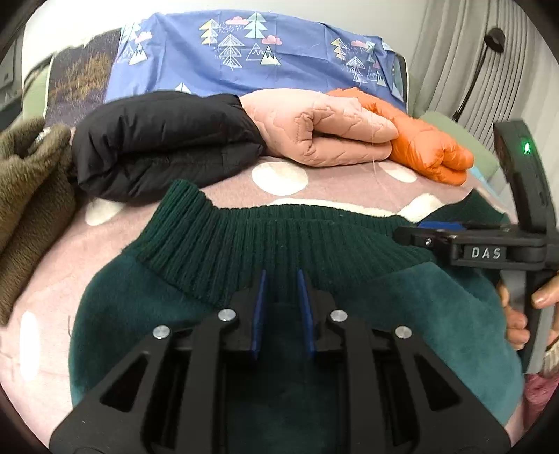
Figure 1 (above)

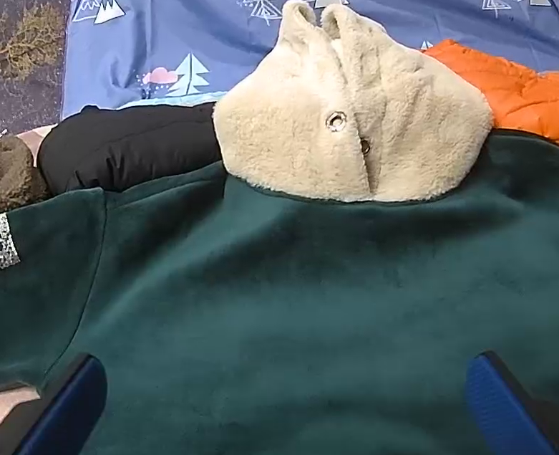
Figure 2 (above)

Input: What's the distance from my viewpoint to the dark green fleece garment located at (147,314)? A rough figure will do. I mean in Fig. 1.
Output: 4 in.
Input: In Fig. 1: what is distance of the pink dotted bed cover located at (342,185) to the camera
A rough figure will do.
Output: 10 in.
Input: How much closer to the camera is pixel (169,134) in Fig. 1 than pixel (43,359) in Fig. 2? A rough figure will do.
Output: 5 in.
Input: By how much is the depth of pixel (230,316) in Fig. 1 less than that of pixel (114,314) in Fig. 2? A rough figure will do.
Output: 10 in.
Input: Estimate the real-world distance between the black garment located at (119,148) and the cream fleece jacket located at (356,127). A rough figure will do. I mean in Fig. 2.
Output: 9 in.
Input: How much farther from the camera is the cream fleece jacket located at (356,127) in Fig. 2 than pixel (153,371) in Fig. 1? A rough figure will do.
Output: 12 in.
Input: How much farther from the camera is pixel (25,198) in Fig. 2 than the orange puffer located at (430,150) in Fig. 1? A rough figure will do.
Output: 4 in.
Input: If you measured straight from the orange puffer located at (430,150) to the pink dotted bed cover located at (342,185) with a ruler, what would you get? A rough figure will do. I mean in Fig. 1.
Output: 7 in.
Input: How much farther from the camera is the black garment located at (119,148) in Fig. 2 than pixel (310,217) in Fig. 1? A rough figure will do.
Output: 9 in.
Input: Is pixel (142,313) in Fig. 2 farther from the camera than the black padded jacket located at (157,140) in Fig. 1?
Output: Yes.
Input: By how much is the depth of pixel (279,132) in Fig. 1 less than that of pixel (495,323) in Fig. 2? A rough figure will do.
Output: 2 in.
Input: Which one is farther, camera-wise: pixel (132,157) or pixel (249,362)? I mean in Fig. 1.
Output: Pixel (132,157).
